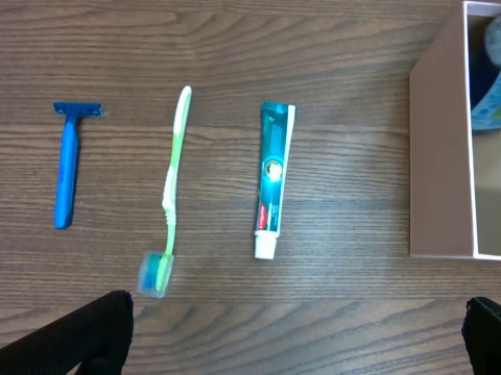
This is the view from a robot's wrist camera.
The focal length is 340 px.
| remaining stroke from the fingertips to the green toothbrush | 6.1 inches |
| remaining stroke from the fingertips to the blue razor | 9.0 inches |
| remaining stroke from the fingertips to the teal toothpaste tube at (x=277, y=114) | 9.7 inches |
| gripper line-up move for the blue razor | left by 7.9 inches and up by 0.1 inches |
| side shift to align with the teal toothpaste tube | left by 0.9 inches |
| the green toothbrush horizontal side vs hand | left |
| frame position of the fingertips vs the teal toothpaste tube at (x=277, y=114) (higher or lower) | lower |
